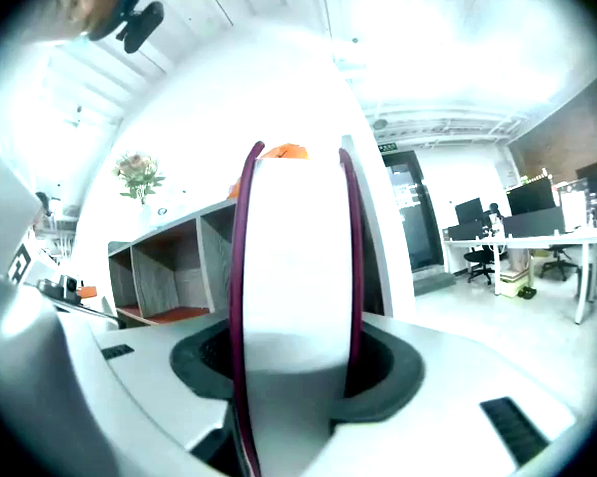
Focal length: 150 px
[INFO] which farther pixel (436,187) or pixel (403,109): pixel (436,187)
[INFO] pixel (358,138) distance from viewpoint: 29.8 cm
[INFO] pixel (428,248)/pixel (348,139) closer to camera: pixel (348,139)
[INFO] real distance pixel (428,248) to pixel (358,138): 303.5 cm
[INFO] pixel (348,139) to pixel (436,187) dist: 337.3 cm
